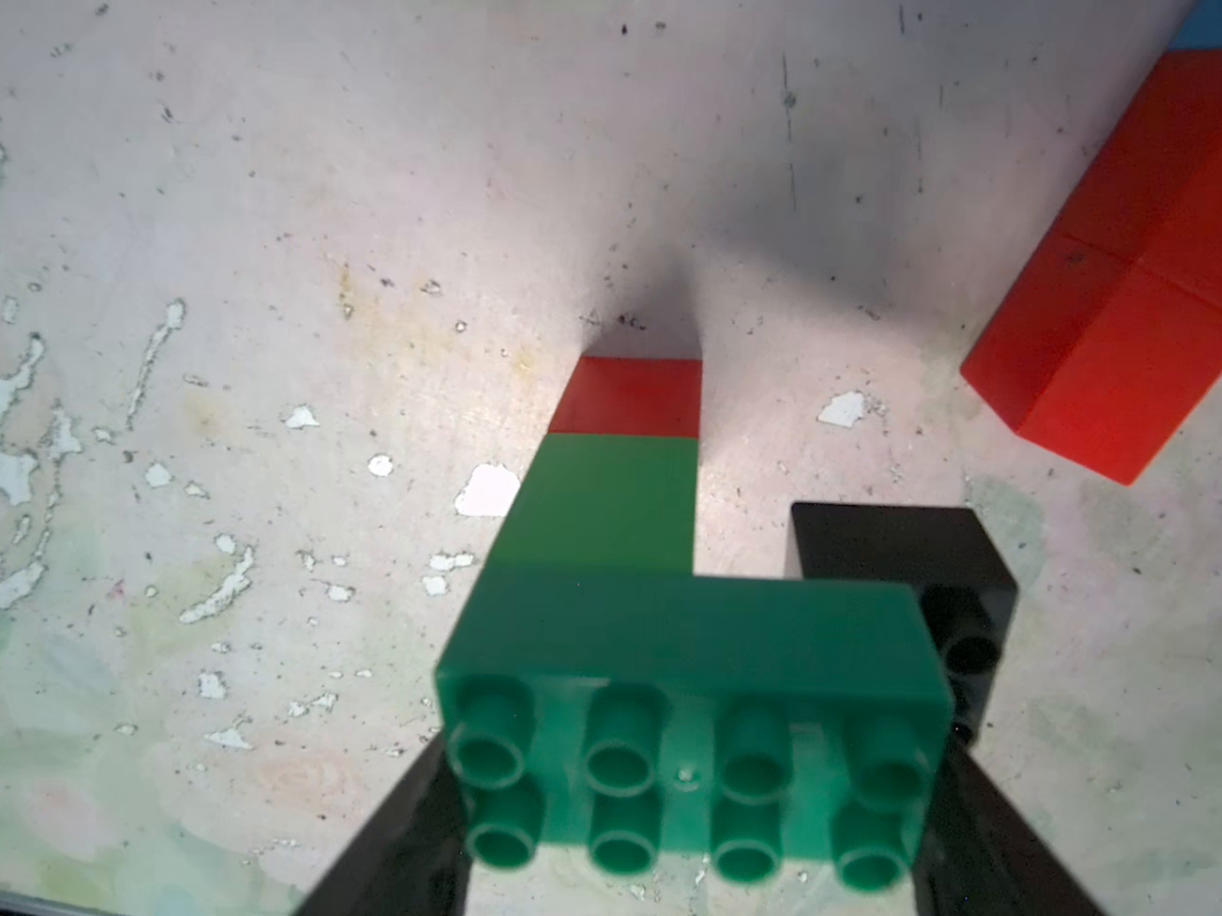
**Question:** What's the distance from my viewpoint to the green brick at (687, 714)?
**Answer:** 7.1 centimeters

**Question:** Okay, and how long is the green brick at (687, 714)?
**Answer:** 5.7 centimeters

